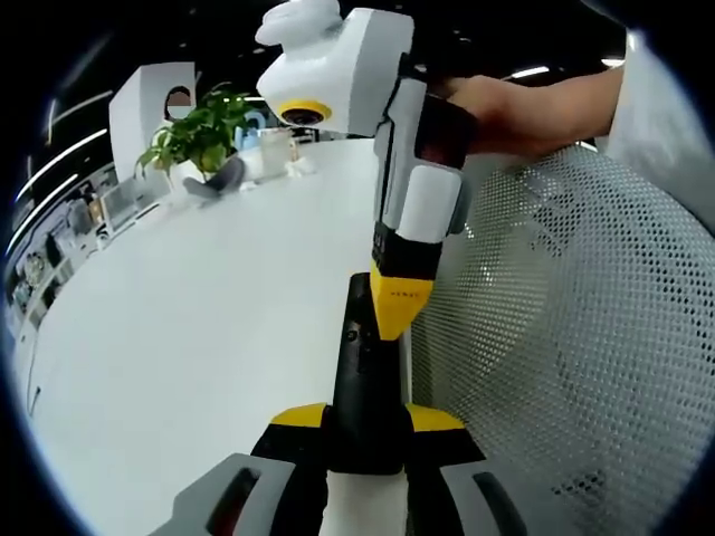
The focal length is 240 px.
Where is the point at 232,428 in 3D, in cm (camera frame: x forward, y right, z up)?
(10.8, -8.4, -8.7)

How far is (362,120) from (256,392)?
169 millimetres

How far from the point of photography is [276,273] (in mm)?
223

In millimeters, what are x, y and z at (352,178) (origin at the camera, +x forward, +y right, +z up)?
(469, -37, 233)

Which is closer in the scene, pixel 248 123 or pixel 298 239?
pixel 298 239

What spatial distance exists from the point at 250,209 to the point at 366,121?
0.349 m

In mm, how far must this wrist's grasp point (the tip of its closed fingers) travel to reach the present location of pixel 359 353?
15

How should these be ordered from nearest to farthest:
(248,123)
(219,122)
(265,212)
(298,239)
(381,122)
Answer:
1. (381,122)
2. (298,239)
3. (265,212)
4. (219,122)
5. (248,123)

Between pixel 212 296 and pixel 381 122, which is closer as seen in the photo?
pixel 381 122

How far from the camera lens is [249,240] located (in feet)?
0.917

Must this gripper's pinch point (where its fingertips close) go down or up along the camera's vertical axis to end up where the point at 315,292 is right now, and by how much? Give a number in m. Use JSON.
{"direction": "up", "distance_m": 0.046}

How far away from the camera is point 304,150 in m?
0.923

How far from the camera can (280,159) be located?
0.501 m

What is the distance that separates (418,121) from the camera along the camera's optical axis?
66 millimetres

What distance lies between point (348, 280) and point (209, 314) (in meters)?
0.135

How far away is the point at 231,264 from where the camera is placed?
0.240 metres

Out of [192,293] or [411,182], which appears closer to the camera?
[411,182]

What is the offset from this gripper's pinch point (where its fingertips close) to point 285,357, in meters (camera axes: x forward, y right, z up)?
(0.026, -0.055, 0.002)

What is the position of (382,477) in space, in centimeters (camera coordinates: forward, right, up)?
(9.3, 0.7, -9.8)

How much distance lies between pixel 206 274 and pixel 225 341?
0.387 feet

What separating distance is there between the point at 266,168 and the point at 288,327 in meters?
0.518

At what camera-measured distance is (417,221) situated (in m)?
0.082

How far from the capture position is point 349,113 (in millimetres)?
89

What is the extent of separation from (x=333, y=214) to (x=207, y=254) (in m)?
0.187

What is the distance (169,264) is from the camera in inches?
9.92

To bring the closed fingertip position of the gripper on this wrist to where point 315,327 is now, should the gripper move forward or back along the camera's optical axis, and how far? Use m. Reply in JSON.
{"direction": "forward", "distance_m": 0.047}

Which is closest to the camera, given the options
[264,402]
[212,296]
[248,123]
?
[264,402]
